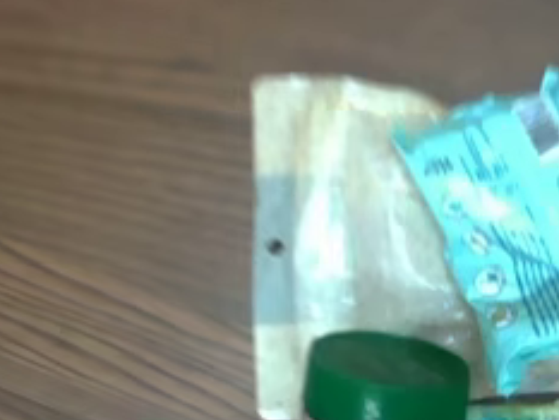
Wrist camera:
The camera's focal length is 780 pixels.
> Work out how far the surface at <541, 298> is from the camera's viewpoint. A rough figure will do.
About 30 centimetres
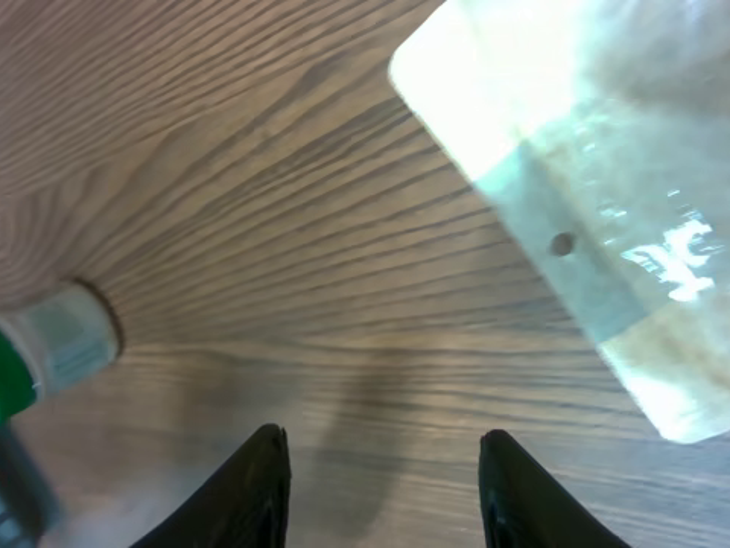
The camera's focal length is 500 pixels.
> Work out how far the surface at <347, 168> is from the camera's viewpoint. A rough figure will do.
About 21 centimetres
